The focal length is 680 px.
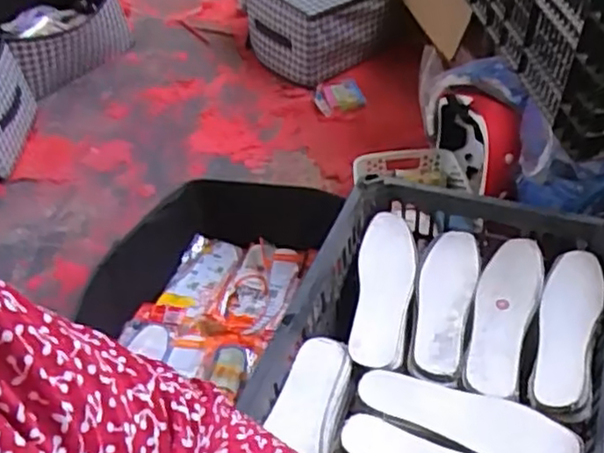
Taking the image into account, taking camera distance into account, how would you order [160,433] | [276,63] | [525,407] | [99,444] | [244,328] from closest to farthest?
[99,444] < [160,433] < [525,407] < [244,328] < [276,63]

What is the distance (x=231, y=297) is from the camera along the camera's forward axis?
42.68 inches

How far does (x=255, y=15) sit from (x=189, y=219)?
848 mm

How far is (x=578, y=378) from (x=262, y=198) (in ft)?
1.79

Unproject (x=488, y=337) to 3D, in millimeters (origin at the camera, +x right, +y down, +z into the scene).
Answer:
(217, 129, 786)

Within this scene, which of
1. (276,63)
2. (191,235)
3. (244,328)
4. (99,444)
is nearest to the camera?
(99,444)

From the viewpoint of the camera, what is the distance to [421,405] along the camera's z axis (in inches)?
28.25

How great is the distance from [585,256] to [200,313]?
569 millimetres

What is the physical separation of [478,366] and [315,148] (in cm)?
76.9

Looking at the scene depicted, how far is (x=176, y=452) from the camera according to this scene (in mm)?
307

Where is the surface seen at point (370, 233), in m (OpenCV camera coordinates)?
(0.091, 0.010, 0.904)

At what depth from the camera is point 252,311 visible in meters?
1.06

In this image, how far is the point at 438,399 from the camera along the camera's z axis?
0.72m

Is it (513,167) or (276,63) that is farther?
(276,63)

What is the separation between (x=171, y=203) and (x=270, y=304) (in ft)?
0.79

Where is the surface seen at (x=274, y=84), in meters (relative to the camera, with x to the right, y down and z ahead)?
(-0.072, -0.370, 1.763)

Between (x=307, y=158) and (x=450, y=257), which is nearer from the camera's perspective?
(x=450, y=257)

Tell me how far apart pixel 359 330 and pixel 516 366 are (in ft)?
0.59

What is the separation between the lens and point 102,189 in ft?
4.81

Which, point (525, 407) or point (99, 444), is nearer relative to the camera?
point (99, 444)

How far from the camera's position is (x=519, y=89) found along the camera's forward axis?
3.832 feet

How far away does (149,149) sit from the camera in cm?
151.4

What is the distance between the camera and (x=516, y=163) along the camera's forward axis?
1081mm
